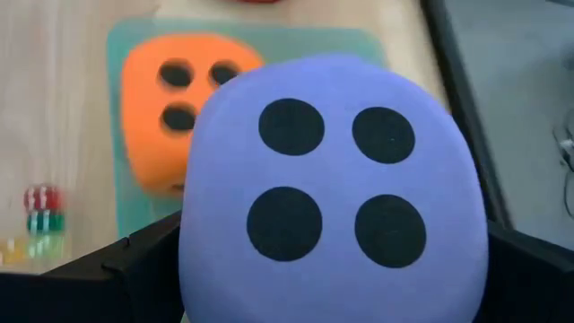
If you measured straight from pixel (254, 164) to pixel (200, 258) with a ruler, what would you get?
Measured in 3D, the distance from pixel (254, 164) to pixel (200, 258) is 0.025 metres.
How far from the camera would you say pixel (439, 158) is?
Pixel (439, 158) lies at roughly 0.074 metres from the camera.
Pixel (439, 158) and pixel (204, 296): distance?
Straight-line distance, pixel (439, 158) to pixel (204, 296): 0.065 metres.
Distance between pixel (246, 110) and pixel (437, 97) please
From pixel (246, 110) to pixel (437, 97) it is 0.314 metres.
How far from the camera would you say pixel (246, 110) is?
The distance between the lens and pixel (246, 110) is 0.075 metres.
